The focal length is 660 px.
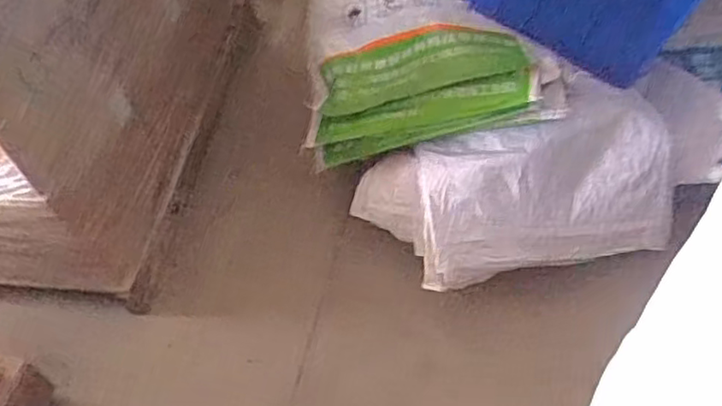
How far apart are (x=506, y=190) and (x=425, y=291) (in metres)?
0.291

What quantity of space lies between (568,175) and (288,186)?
0.668 metres

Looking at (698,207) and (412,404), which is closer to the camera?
(412,404)

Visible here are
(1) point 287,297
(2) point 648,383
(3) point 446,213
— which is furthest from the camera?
(1) point 287,297

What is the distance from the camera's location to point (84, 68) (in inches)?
53.24

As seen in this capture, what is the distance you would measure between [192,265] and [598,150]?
0.995m

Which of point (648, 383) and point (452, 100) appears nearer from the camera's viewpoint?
point (648, 383)

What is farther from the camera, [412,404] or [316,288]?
[316,288]

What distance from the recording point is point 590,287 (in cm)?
153.0

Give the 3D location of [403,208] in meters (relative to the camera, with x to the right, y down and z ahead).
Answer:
(0.100, 0.013, 1.565)

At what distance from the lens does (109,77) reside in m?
1.387

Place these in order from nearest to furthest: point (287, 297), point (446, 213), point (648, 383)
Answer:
point (648, 383), point (446, 213), point (287, 297)

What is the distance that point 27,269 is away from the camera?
1.476 meters

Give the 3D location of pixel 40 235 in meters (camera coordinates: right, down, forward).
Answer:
(-0.661, 0.066, 1.362)

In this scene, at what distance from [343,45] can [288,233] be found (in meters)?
0.527

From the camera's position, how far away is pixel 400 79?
5.294ft

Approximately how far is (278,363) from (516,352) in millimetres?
535

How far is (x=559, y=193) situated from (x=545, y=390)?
0.440 meters

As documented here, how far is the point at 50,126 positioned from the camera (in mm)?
1408

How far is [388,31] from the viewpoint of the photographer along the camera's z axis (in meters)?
1.817

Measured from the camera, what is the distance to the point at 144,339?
60.61 inches

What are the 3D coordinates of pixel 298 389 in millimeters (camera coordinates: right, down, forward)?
(-135, 406, 1441)

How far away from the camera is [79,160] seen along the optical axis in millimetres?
1499
